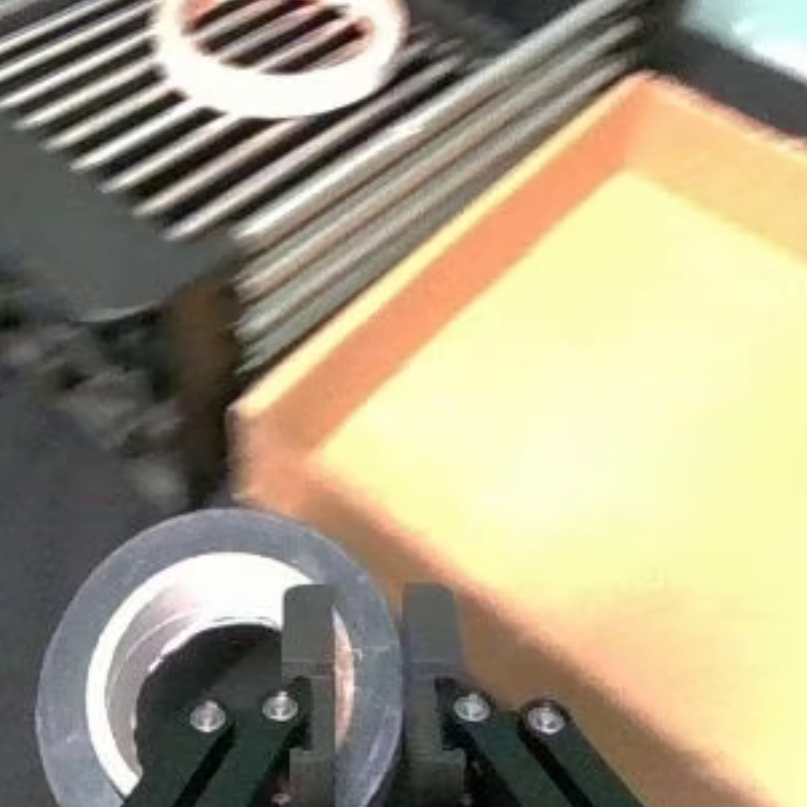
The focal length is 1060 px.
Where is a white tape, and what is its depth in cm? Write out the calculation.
Location: (250, 92)
Endpoints: (154, 36), (403, 36)
Size in pixels = 403 - 154 = 249 px
Actual size ~ 9.4 cm
Depth = focal length * actual size / size in pixels = 1060 * 9.4 / 249 = 40.0 cm
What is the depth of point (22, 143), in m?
0.250
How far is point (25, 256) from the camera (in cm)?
22.4
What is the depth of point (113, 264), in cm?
22.2
